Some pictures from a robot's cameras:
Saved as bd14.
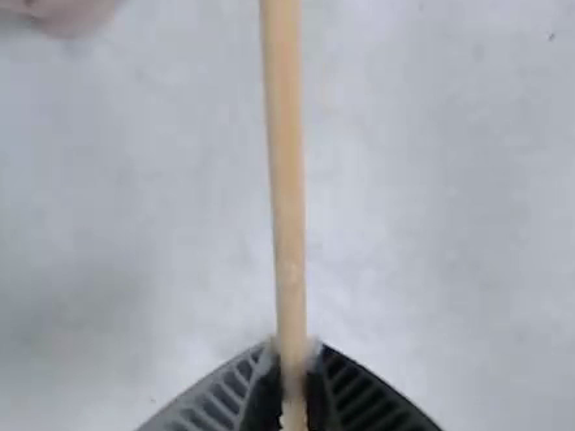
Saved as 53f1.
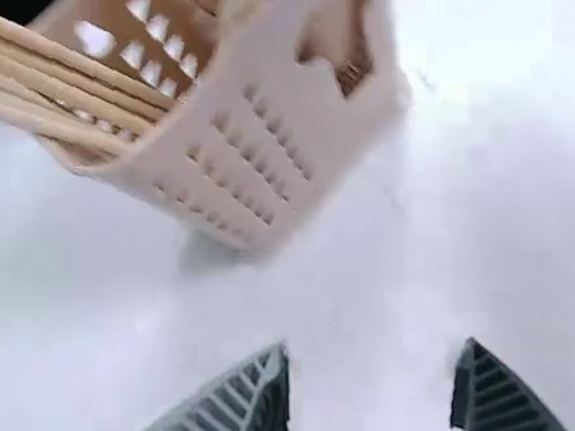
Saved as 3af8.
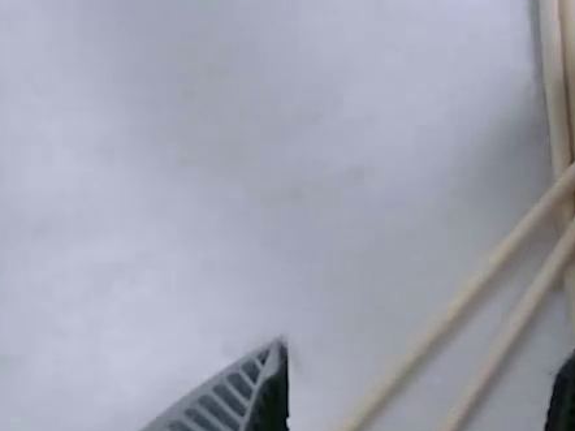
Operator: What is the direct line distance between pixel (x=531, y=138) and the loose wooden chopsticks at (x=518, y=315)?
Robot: 5.4 cm
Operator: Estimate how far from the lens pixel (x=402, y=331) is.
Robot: 18.1 cm
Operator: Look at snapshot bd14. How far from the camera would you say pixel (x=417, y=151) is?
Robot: 19.4 cm
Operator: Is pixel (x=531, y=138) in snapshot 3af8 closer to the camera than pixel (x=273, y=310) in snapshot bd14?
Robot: yes
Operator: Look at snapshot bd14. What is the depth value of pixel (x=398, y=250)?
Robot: 20.2 cm
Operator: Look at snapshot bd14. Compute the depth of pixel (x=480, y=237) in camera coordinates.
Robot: 19.8 cm
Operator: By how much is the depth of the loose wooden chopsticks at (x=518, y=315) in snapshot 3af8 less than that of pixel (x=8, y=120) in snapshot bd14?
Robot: 3.3 cm
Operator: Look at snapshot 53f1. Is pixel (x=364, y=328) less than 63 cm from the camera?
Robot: yes
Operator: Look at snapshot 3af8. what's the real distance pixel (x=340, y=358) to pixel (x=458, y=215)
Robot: 5.8 cm
